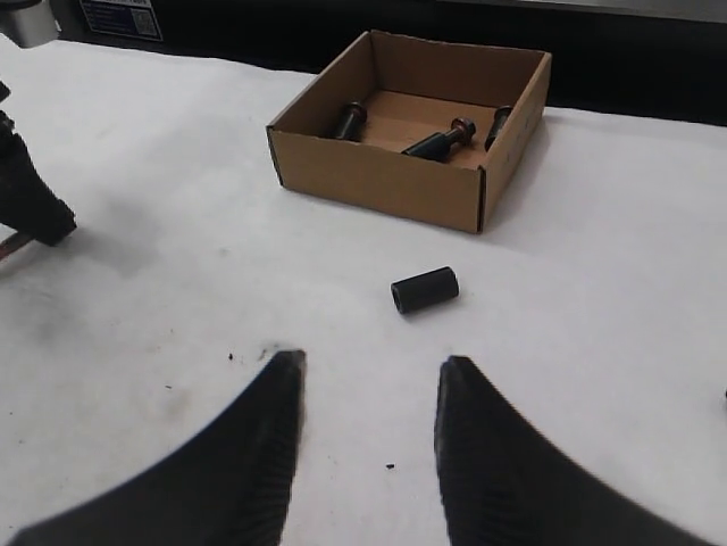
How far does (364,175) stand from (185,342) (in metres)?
0.145

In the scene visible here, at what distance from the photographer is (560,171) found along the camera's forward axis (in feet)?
1.245

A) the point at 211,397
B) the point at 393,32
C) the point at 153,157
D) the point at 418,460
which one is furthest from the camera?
the point at 393,32

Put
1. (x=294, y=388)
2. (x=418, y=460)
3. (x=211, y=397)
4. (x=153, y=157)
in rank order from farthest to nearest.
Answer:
(x=153, y=157)
(x=211, y=397)
(x=418, y=460)
(x=294, y=388)

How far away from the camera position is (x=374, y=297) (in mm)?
313

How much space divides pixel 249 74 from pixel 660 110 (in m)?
0.366

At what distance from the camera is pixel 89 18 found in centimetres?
68.2

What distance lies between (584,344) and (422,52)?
0.269m

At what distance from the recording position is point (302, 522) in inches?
8.96

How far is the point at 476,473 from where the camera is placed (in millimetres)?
92

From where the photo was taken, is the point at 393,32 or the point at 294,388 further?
the point at 393,32

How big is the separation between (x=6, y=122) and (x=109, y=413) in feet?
0.621

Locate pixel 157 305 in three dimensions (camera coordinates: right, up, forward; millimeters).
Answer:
(-123, -35, 326)

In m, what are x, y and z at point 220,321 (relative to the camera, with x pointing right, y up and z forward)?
(-0.082, -0.042, 0.312)

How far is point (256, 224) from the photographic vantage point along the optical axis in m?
0.371

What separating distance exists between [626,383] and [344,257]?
166 millimetres

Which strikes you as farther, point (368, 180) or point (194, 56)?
point (194, 56)

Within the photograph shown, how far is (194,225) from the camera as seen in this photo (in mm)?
377

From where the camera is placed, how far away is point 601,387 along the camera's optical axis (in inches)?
10.15

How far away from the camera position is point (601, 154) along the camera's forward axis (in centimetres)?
38.8

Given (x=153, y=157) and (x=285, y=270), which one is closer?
(x=285, y=270)

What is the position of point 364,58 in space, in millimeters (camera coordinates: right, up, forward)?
(-2, 153, 453)

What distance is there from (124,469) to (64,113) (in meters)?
0.389
